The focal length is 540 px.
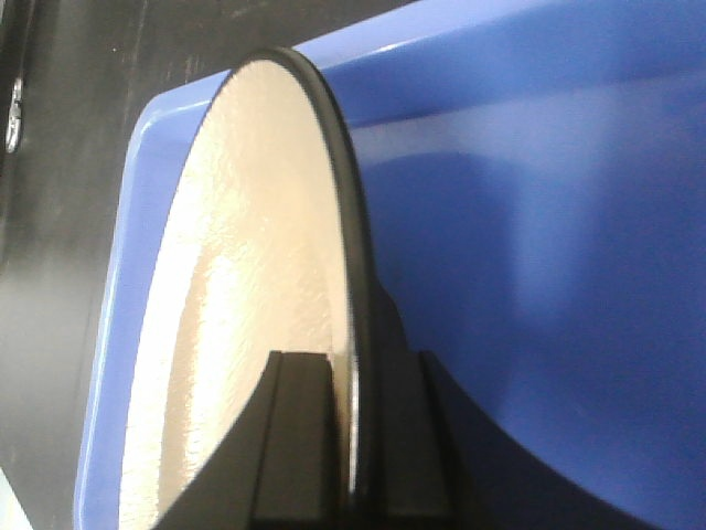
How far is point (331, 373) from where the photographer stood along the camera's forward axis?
102 millimetres

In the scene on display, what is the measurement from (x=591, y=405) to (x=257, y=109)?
5.14 inches

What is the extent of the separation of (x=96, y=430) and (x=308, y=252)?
8.22 inches

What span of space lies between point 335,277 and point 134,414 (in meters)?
0.19

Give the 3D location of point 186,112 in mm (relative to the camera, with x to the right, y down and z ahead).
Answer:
(-82, -67, 272)

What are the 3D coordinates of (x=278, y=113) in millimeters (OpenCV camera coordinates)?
(-20, -36, 147)

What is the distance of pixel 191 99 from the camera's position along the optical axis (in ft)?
0.87

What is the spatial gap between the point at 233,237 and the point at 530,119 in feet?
0.37

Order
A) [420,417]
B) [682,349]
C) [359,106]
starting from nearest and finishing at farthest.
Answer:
[420,417]
[682,349]
[359,106]

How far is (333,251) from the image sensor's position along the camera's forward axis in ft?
0.38

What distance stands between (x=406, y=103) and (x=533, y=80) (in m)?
0.05

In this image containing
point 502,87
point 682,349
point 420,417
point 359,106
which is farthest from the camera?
point 359,106

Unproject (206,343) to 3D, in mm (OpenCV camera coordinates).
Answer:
(-60, 40, 227)

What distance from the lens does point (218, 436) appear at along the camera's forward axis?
0.20m

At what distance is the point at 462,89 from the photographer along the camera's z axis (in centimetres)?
18.7

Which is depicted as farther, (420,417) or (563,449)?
(563,449)

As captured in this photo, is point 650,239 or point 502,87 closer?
point 650,239

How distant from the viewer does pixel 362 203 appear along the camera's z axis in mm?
104

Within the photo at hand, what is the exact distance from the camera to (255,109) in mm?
164

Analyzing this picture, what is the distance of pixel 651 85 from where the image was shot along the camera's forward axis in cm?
15.8

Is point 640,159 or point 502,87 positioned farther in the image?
point 502,87

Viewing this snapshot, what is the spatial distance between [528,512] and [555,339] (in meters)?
0.11

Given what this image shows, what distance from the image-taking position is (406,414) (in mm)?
90
